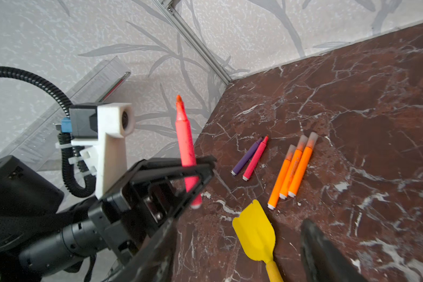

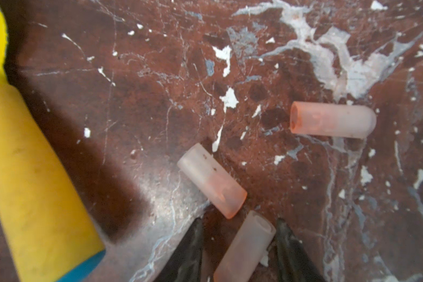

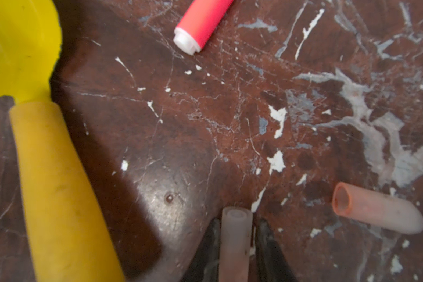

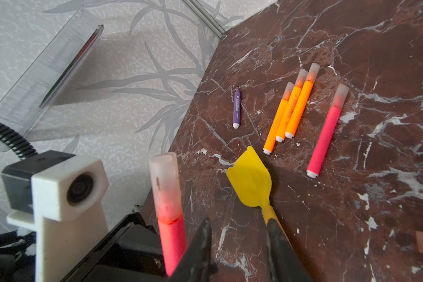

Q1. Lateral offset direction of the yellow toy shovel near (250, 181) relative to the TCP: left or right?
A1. right

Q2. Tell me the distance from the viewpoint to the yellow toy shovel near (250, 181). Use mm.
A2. 313 mm

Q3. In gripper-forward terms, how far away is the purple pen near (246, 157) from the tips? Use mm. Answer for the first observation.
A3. 325 mm

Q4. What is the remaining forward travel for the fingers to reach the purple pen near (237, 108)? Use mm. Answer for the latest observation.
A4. 338 mm

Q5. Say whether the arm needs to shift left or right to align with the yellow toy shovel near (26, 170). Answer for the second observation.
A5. left

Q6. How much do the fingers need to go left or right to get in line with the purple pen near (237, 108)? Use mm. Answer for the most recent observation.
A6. 7 mm right

